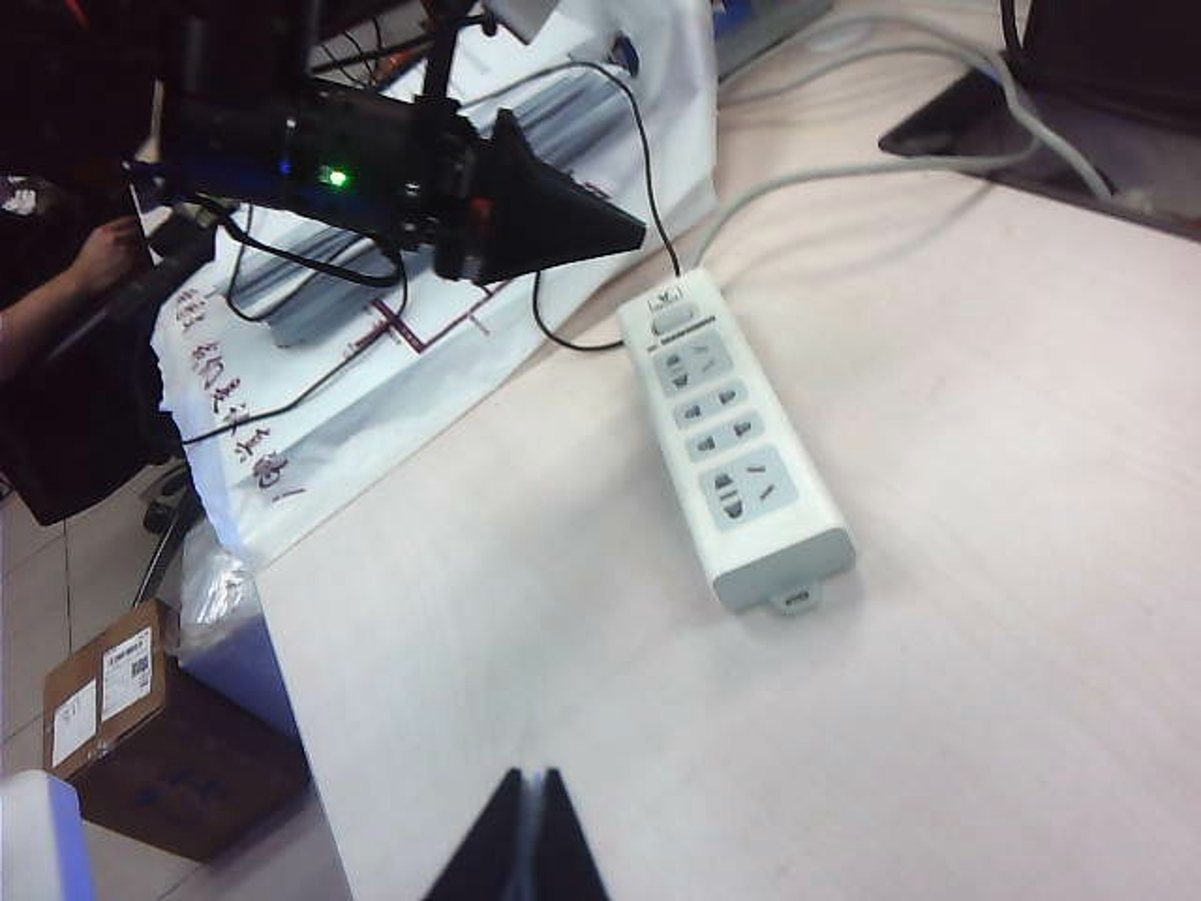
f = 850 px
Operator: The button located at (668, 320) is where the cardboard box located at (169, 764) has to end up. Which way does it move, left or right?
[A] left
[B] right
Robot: B
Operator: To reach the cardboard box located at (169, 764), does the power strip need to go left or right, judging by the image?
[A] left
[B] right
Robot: A
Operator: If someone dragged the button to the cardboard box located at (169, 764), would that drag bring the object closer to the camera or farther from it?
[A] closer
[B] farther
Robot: B
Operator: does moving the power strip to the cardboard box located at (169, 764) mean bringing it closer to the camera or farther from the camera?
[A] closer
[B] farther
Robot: B
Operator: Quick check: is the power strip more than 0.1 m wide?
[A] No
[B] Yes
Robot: A
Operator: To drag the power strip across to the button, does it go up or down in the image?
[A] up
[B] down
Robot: A
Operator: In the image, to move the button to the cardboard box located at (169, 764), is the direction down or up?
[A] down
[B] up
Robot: A
